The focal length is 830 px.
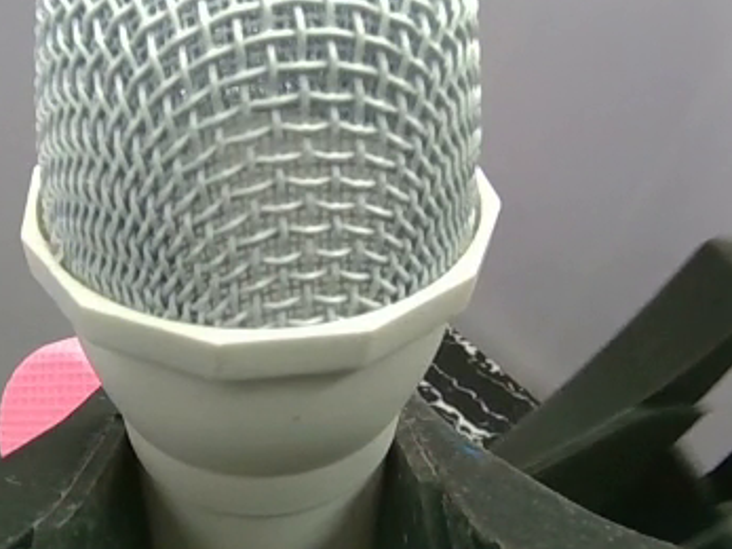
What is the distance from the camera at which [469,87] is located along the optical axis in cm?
8.4

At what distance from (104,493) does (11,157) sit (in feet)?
1.67

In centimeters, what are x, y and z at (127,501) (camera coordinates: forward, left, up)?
(10.0, 3.0, -2.8)

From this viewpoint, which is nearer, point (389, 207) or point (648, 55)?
point (389, 207)

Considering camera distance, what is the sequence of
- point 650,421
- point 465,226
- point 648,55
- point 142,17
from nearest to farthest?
1. point 142,17
2. point 465,226
3. point 650,421
4. point 648,55

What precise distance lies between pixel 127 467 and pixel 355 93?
2.18 inches

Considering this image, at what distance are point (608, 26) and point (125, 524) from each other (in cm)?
75.1

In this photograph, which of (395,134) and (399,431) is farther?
(399,431)

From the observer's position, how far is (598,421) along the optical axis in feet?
0.64

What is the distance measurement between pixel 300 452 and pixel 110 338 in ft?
0.09

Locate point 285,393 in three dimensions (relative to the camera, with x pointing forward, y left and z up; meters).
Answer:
(0.086, 0.008, -0.012)

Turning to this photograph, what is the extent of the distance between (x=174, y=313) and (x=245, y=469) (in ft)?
0.08

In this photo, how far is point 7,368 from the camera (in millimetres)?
664

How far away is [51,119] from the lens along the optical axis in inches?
3.11

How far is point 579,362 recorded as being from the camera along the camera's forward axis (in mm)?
903

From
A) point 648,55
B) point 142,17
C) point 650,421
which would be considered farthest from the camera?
point 648,55

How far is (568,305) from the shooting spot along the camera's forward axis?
88.7 centimetres

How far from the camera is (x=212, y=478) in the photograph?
0.10 m

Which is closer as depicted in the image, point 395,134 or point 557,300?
point 395,134

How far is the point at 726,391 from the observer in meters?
0.81

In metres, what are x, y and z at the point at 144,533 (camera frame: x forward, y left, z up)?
(0.112, 0.031, -0.036)

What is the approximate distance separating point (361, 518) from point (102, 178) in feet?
0.20

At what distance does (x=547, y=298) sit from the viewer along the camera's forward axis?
903 mm
